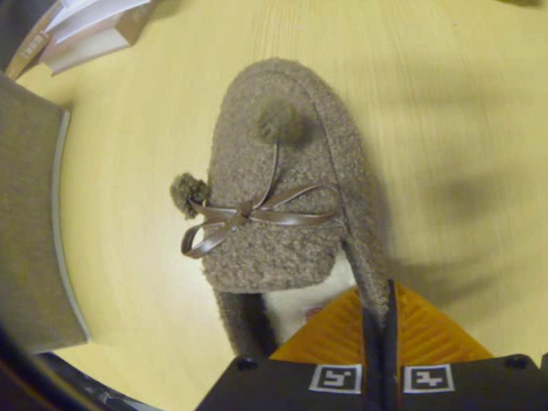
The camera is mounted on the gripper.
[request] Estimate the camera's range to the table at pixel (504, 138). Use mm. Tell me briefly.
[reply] Roughly 164 millimetres.
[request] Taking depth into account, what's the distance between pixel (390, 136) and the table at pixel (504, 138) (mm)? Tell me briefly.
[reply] Estimated: 94 millimetres.
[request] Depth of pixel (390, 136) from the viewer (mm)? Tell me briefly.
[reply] Around 181 millimetres.
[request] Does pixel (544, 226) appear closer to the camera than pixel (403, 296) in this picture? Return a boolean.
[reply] False
